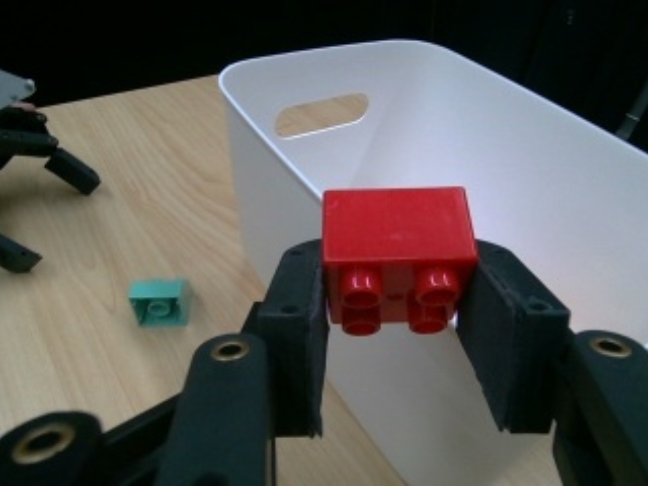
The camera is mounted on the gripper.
Depth ordering question: the spot at pixel (517, 349) in front of the spot at pixel (422, 185) relative to the camera?
=> Yes
Using depth, how far is the spot at pixel (517, 349) from the spot at pixel (422, 185), in cm? No need to be exact. Don't use digits.
=> Thirty-two centimetres
How far do you reckon the spot at pixel (276, 39) is from the spot at pixel (395, 215), in cm? No need to be exact. Don't use digits.
=> One hundred fourteen centimetres
The spot at pixel (470, 320) or the spot at pixel (276, 39), farther from camera?
=> The spot at pixel (276, 39)
Say the depth of the spot at pixel (187, 183). Give it in cm. No need to be exact. Don't use digits.
=> Forty-two centimetres
